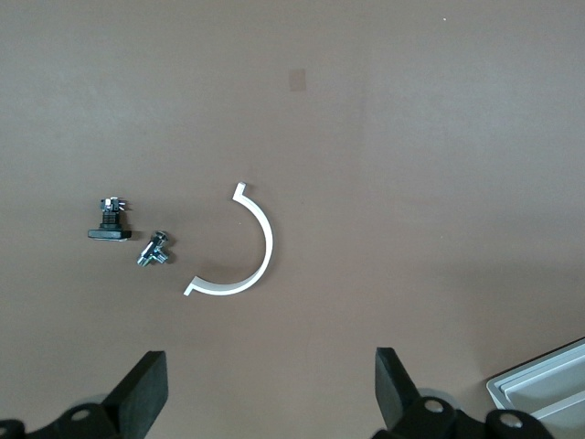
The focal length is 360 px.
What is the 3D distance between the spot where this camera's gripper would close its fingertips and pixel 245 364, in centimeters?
46.2

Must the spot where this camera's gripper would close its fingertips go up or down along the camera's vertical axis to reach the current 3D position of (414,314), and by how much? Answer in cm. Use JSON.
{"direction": "down", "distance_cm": 8.2}

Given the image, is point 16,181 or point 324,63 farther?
point 16,181

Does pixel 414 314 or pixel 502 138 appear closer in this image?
pixel 502 138

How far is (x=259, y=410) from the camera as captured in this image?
603mm

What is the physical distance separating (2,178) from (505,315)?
2.652 feet

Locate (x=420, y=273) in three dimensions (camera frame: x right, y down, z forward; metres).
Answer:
(0.194, 0.078, 0.550)

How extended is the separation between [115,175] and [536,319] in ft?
2.273

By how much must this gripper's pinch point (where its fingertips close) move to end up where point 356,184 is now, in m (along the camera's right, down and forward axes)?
(0.100, -0.120, 0.360)

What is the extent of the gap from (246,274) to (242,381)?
0.623ft

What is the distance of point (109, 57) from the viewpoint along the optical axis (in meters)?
0.496

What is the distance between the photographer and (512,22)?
476mm

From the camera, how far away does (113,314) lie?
57.3 centimetres

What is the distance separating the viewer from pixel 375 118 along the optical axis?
50.5cm

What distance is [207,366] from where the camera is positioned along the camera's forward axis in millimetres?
588

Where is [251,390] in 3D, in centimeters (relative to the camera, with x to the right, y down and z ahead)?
(-7.4, 28.1, 59.6)

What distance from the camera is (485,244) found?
0.539 meters

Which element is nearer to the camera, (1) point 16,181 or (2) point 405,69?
(2) point 405,69

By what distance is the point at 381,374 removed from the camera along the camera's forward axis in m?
0.138

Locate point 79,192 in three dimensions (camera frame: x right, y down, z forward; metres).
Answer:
(-0.328, -0.047, 0.535)

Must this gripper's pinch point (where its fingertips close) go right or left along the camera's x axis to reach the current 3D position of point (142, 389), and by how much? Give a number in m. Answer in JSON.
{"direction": "left", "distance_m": 0.045}

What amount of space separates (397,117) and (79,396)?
0.692 metres

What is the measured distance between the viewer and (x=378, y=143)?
512mm

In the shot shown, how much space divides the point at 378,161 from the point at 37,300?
0.586 m

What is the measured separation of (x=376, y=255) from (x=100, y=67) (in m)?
0.487
